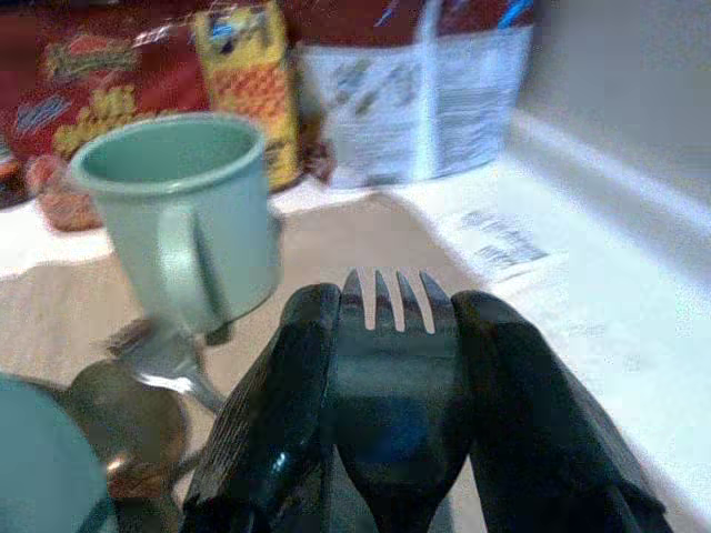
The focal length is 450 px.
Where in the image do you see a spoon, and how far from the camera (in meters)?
(122,418), 0.166 meters

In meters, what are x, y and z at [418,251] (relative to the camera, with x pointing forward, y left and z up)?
(0.265, -0.034, 0.009)

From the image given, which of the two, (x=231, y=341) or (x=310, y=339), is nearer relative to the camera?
(x=310, y=339)

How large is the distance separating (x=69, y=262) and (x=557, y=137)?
0.325 meters

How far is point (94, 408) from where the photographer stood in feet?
0.554

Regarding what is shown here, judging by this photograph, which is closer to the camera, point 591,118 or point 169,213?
point 169,213

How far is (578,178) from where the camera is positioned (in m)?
0.301

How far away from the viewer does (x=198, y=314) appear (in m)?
0.177

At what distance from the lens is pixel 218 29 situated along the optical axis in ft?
0.832

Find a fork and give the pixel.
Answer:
[386, 301]

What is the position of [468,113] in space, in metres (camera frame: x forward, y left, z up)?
(0.317, -0.076, 0.107)

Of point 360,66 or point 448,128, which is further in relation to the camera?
point 448,128

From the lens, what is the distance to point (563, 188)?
1.015ft

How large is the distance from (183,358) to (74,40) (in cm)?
18.1

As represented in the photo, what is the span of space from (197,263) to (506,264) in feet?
0.548

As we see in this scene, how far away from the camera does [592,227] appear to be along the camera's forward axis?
282 mm

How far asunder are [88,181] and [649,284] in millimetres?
274

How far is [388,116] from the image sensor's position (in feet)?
0.965

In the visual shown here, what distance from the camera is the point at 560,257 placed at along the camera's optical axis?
26.1 cm
